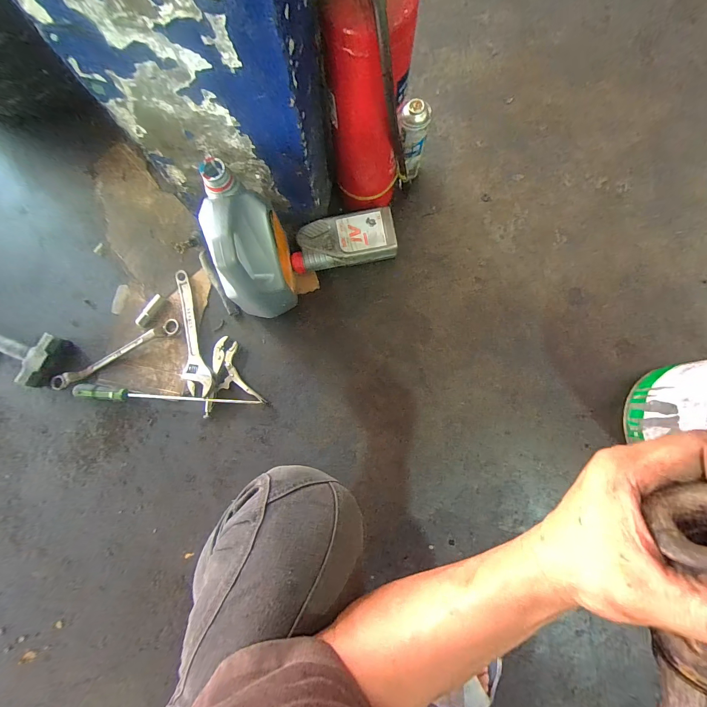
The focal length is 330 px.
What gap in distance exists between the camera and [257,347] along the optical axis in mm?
751

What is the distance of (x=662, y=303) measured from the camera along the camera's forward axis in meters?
0.753

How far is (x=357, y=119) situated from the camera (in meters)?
0.537

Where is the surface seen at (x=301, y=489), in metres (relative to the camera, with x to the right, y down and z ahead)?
(-0.051, 0.133, 0.327)

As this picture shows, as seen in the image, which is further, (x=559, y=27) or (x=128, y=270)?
(x=559, y=27)

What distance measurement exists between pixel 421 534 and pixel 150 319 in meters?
0.736

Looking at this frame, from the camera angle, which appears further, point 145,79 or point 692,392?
point 692,392

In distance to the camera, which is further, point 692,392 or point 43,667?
point 43,667

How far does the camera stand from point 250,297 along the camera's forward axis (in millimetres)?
592

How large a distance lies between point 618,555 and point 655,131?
108.7 cm

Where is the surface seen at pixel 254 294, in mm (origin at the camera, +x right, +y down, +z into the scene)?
(-173, -104, 583)

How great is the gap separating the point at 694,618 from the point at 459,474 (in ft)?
1.915

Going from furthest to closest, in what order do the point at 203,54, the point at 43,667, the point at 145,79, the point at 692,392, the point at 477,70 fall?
the point at 477,70
the point at 43,667
the point at 692,392
the point at 145,79
the point at 203,54

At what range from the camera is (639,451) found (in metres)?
0.194

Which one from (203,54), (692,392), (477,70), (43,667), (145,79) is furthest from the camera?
(477,70)

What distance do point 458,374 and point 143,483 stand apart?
28.87 inches

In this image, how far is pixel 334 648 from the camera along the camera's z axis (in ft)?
0.903

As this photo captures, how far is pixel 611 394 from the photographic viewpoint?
727 mm

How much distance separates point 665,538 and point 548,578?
7.7 cm

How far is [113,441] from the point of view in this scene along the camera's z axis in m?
0.726

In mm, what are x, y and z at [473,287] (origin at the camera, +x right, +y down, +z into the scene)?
(270, -148, 753)

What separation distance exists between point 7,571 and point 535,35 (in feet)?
5.937

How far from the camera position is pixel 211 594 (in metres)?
0.309
